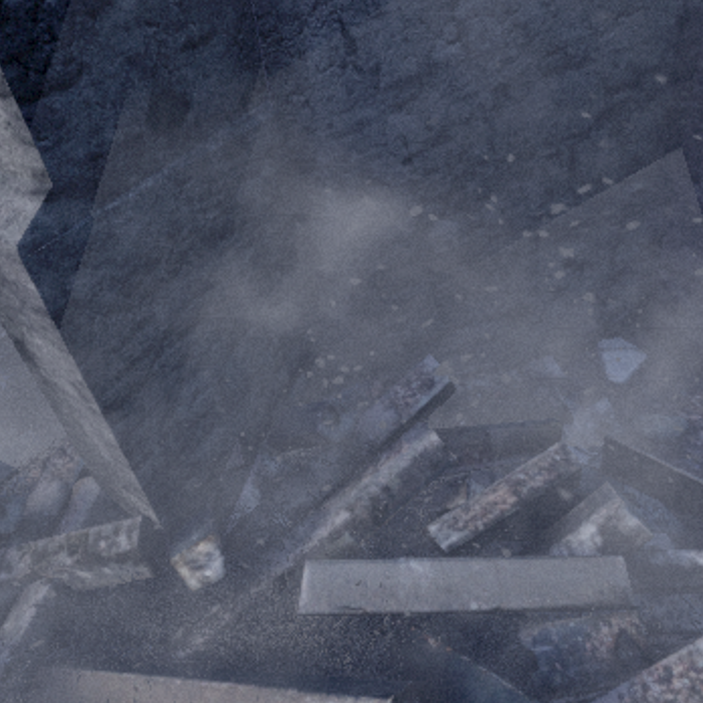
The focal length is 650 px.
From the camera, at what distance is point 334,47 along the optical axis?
2.88 metres

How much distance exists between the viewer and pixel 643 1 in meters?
3.21

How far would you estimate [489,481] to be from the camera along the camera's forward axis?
3808mm

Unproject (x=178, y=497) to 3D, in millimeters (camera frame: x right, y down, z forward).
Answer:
(-844, 703, 3229)

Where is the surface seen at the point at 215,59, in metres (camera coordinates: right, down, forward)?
(-0.57, -1.22, 2.61)

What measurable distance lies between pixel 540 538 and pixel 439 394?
94 centimetres

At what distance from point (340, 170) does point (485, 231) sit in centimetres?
103

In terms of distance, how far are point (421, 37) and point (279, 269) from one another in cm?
133

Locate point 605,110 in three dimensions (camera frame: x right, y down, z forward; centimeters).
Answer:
(143, -137, 353)

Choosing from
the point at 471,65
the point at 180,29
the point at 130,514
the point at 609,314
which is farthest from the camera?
the point at 609,314

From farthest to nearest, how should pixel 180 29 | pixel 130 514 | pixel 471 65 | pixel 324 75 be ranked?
pixel 130 514 → pixel 471 65 → pixel 324 75 → pixel 180 29

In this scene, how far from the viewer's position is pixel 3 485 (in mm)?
3791

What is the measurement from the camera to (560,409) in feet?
13.5

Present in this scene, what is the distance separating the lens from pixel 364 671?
2.97m

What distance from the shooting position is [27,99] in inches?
78.7

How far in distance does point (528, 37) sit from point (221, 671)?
3304mm

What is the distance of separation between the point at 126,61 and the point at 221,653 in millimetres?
2566

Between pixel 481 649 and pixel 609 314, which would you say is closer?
pixel 481 649

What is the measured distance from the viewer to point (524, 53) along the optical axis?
319 cm

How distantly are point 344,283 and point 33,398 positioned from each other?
96.0 inches

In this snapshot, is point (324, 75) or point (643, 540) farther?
point (643, 540)

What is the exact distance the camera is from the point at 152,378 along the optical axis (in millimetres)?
2826

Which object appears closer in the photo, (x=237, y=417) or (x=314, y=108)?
(x=314, y=108)
